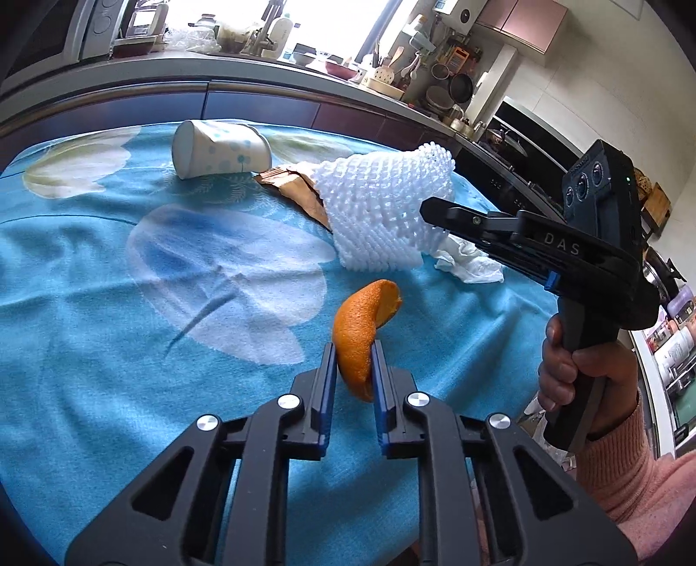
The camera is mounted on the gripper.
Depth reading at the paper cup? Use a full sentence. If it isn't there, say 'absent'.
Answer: Judging by eye, the paper cup is 0.181m from the camera.
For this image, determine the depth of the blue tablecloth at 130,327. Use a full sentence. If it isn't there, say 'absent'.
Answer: The image puts the blue tablecloth at 130,327 at a depth of 0.101m.
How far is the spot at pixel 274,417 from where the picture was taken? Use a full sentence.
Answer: From where the picture was taken, the spot at pixel 274,417 is about 0.070m away.
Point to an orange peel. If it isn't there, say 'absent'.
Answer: 361,331
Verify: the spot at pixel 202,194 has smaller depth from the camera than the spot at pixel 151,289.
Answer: No.
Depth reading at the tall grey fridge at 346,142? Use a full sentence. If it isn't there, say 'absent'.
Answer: absent
